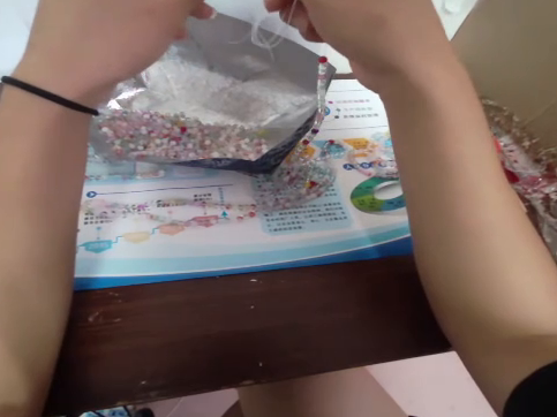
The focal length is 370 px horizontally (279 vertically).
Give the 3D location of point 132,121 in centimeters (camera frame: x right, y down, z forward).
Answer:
(-14.6, -11.6, 35.2)

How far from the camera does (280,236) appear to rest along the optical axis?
1.060ft

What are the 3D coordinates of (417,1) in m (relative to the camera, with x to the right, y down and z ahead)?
(0.062, -0.122, 0.157)

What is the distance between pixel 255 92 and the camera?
35.8 cm

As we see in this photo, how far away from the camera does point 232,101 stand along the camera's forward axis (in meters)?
0.37

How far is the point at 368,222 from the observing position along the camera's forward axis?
34.0cm

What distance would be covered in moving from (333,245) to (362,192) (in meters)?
0.08

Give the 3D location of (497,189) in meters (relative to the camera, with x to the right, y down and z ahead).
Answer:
(0.118, -0.014, 0.206)

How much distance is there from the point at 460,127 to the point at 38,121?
7.72 inches

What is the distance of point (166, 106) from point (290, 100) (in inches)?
5.24

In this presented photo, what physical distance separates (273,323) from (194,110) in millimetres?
282

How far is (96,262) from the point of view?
288 millimetres

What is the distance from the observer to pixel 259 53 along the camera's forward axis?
335mm

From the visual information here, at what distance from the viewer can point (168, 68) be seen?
0.36 metres

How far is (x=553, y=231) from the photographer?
36.4 cm

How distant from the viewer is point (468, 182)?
7.94 inches
